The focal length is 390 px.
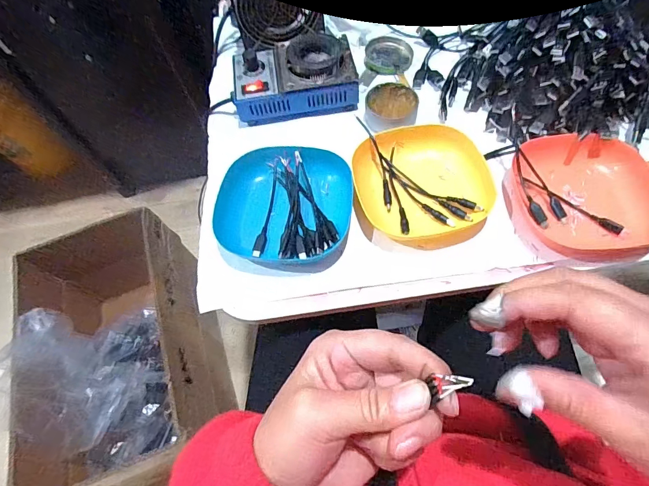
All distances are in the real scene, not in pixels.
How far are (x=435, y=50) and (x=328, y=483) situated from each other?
52.8cm

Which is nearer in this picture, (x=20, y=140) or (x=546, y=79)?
(x=546, y=79)

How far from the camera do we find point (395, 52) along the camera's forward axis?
534 millimetres

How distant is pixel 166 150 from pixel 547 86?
1.02 m

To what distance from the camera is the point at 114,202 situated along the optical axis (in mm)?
1182

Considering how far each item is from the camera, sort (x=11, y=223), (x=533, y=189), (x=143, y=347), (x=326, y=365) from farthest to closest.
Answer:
(x=11, y=223), (x=143, y=347), (x=533, y=189), (x=326, y=365)

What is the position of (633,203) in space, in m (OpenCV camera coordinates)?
(0.310, -0.040, 0.372)

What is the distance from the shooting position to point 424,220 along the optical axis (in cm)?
40.0

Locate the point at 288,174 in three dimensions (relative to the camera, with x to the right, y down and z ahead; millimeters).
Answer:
(-40, -78, 440)

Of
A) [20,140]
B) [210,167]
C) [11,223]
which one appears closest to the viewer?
[210,167]

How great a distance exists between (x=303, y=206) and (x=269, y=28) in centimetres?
28.4

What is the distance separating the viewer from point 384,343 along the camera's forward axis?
0.665 feet

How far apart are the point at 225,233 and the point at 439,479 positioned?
11.19 inches

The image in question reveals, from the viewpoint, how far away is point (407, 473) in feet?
0.85

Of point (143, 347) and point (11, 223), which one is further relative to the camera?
point (11, 223)

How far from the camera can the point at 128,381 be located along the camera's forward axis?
696mm

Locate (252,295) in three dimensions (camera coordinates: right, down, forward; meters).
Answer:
(-0.071, 0.052, 0.388)

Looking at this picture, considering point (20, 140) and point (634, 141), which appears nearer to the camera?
point (634, 141)

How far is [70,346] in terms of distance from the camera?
668 millimetres

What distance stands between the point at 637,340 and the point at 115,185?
1.25 meters

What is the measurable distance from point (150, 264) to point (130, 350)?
0.17 meters

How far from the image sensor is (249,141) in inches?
20.45

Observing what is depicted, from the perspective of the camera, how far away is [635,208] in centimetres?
36.9
